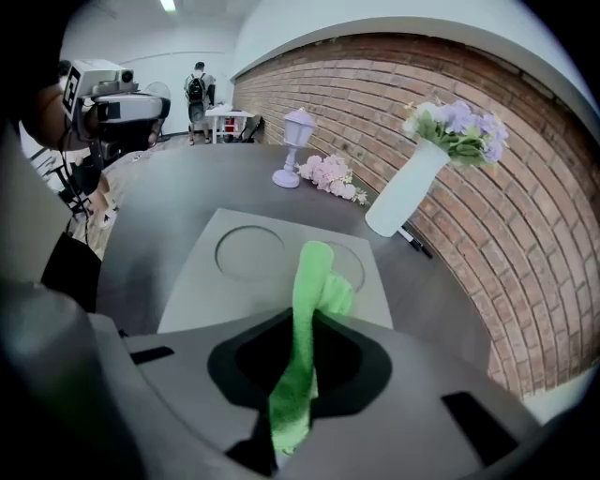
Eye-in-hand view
- farther from lens, the surface at (265, 153) or the surface at (296, 352): the surface at (265, 153)
- depth reading for the surface at (242, 125): 144.1 centimetres
- farther from viewpoint the surface at (252, 194) vs the surface at (314, 285): the surface at (252, 194)
